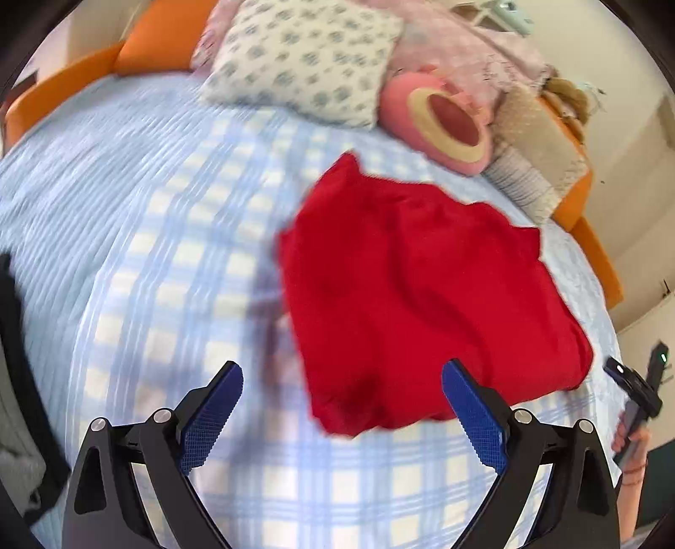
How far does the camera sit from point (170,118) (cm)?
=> 31.7 cm.
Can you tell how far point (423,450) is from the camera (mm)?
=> 194 mm.
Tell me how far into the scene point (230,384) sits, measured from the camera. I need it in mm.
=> 94 mm.
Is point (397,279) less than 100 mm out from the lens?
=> No.
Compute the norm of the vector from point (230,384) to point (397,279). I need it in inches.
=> 7.0 in.
